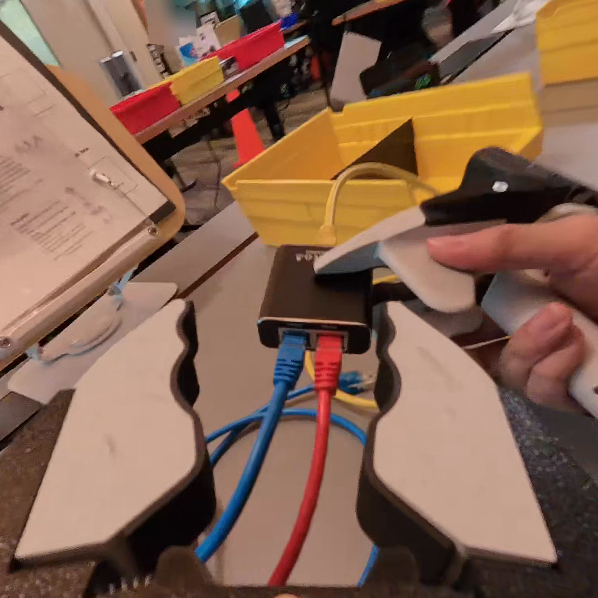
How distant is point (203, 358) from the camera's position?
42.8cm

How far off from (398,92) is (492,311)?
2.443 ft

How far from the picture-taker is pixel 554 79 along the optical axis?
0.68 m

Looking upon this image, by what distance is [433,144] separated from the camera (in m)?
0.54

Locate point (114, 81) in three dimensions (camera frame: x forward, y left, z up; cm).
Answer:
(344.7, 147.9, 170.0)

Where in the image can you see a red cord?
[327, 366]

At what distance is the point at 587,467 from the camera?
219 mm

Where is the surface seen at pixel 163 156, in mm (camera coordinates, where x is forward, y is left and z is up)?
(1855, 594, 602)

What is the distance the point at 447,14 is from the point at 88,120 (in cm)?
513.0

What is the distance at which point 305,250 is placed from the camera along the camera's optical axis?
221 mm

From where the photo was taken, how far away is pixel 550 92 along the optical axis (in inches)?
26.14

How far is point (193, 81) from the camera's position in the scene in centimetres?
193.0

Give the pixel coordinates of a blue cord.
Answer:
[290,361]

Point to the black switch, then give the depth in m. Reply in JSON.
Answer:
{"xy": [312, 299], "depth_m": 0.195}

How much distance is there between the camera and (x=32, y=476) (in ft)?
0.22
